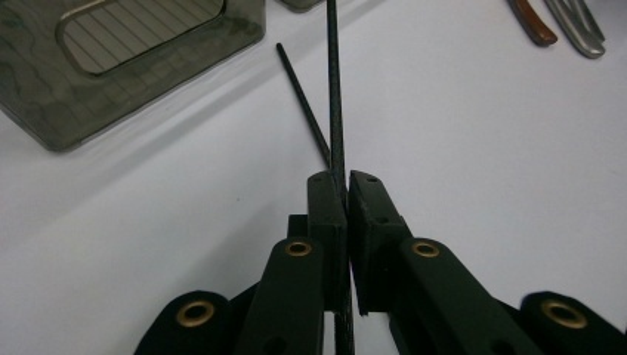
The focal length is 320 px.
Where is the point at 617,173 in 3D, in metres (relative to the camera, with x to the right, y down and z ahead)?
(0.191, -0.003, 0.200)

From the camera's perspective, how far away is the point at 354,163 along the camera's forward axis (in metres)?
0.186

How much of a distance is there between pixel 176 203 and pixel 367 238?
121mm

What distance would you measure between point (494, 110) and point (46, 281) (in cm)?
26.9

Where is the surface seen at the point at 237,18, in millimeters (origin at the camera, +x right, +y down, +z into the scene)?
(-47, -97, 195)

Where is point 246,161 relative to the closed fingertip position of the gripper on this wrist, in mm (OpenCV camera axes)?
(-47, -16, 67)

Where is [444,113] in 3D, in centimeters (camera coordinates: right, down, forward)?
(8.6, -4.2, 21.0)

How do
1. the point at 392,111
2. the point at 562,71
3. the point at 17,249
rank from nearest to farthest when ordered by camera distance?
1. the point at 17,249
2. the point at 392,111
3. the point at 562,71

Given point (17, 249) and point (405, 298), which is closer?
point (405, 298)

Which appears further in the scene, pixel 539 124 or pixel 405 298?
pixel 539 124

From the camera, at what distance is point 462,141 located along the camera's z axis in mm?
201

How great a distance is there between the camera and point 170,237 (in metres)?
0.157

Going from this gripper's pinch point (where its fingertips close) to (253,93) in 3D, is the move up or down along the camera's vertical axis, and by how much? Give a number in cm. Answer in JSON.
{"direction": "up", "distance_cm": 6.1}

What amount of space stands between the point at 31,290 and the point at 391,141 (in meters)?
0.194

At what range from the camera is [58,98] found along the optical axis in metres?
0.147

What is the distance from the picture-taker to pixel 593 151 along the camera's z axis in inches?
8.15

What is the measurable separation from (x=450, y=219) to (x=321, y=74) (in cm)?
12.3

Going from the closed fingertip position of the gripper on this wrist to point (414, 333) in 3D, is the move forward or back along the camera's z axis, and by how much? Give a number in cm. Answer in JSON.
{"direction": "back", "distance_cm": 4.8}

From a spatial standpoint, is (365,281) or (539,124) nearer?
(365,281)

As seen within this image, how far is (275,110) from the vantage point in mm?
199

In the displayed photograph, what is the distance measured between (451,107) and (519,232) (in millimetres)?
89

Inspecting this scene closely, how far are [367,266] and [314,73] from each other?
167 millimetres

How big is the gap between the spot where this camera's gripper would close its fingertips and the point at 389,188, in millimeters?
75

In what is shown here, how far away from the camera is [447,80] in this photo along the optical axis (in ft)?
0.737

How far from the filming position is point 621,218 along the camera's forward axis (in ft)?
0.608

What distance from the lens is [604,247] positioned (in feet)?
0.576

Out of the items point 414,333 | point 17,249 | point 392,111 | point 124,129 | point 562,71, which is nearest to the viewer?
point 414,333
